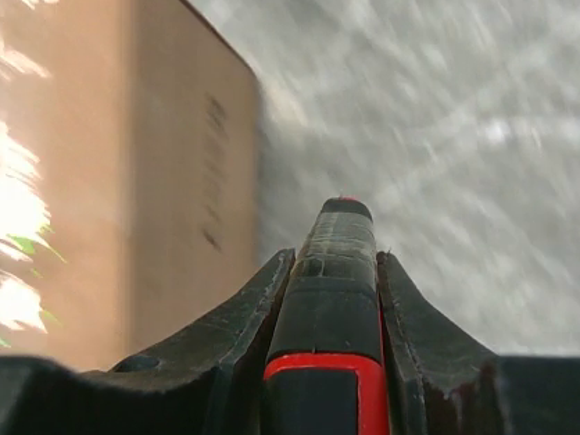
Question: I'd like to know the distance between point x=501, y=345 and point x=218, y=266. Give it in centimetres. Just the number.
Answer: 24.1

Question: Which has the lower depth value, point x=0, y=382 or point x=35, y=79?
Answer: point x=0, y=382

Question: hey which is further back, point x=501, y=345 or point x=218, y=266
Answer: point x=501, y=345

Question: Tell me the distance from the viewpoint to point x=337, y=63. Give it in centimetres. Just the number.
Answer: 42.3

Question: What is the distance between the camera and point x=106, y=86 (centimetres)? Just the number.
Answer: 21.1

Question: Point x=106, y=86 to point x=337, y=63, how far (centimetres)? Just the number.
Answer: 24.7

